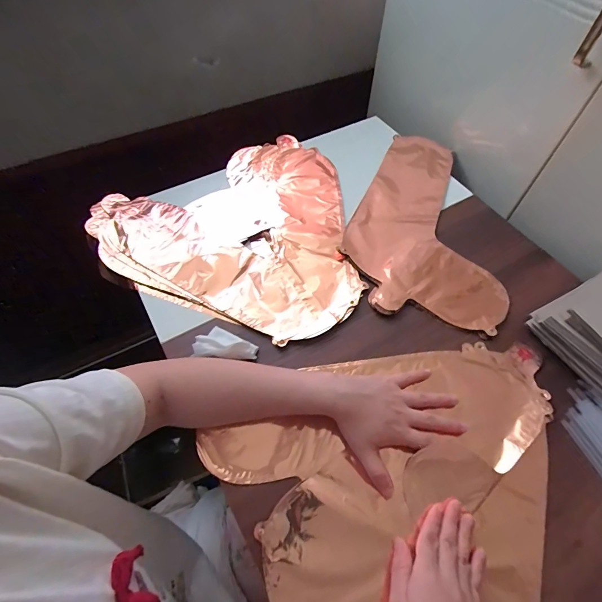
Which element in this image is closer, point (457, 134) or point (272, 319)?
point (272, 319)

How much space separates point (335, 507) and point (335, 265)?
314 mm

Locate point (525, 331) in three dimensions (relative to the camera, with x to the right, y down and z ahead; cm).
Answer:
(30.1, 4.1, 47.2)

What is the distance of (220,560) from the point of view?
1.520 ft

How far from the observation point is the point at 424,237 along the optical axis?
0.565 metres

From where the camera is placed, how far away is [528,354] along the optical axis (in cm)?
45.7

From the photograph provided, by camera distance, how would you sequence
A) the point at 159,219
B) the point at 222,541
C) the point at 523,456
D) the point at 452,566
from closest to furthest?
the point at 452,566 < the point at 523,456 < the point at 222,541 < the point at 159,219

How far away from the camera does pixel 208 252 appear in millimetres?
538

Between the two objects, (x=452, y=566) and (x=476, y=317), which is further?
(x=476, y=317)

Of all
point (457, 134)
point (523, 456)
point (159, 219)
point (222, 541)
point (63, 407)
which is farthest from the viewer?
point (457, 134)

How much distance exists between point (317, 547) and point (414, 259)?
1.290 feet

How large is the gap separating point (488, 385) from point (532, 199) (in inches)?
13.33

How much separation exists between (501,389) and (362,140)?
57.9 centimetres

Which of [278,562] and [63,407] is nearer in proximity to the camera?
[63,407]

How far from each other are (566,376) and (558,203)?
0.897 ft

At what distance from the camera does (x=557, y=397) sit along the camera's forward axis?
0.428 meters

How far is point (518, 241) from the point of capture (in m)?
0.568

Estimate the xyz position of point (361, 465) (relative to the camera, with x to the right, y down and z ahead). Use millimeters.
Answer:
(65, 180, 383)

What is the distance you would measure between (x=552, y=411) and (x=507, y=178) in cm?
46.6

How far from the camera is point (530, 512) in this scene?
0.365 m

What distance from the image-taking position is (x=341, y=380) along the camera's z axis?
39.1 cm

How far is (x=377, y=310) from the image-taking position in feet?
1.602

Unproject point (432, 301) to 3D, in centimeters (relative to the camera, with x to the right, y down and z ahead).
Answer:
(18.5, 0.1, 49.6)
